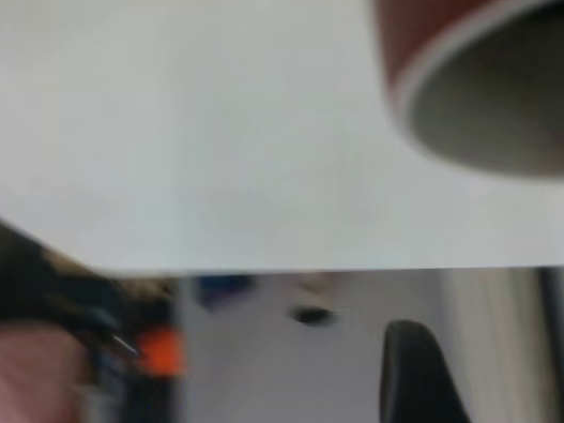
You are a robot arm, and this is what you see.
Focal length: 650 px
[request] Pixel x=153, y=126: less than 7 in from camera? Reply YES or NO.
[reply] NO
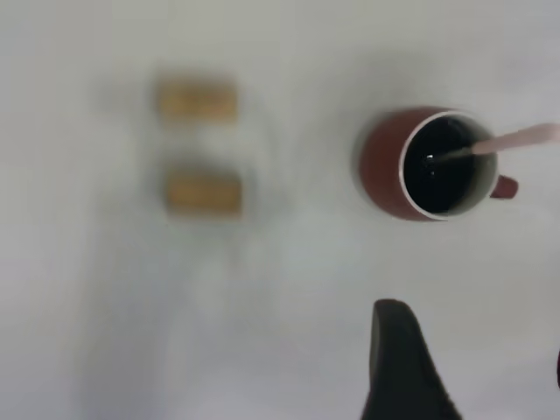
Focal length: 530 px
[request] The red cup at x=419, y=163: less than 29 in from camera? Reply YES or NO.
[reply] YES
